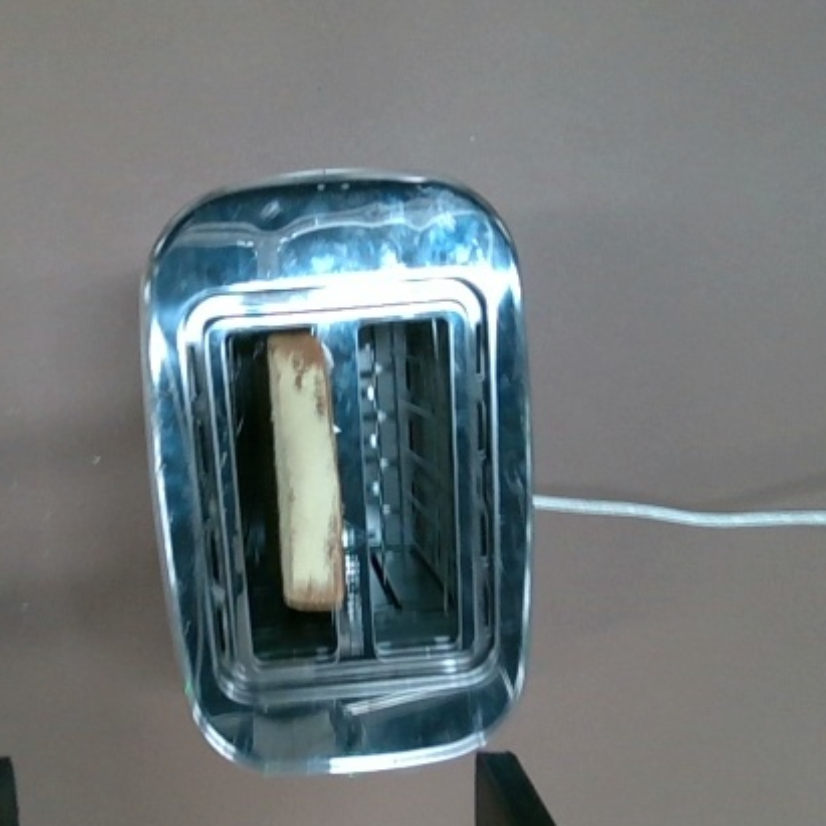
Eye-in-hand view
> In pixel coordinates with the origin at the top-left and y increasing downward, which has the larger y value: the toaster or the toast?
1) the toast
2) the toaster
1)
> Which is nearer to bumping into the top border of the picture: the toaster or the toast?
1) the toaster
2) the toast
1)
